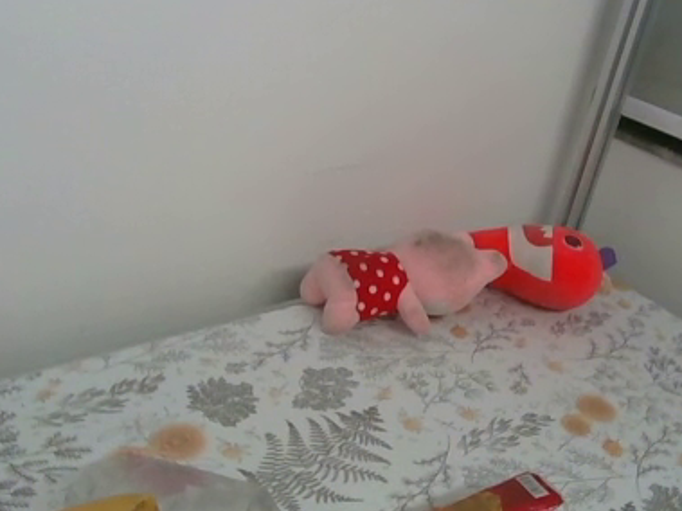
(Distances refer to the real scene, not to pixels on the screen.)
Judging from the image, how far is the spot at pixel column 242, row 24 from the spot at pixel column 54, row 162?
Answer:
196 millimetres.
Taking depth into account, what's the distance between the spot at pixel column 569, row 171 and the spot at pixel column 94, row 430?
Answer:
734 millimetres.
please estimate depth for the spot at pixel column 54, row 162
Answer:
593 millimetres.
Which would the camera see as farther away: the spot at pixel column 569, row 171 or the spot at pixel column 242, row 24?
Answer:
The spot at pixel column 569, row 171.
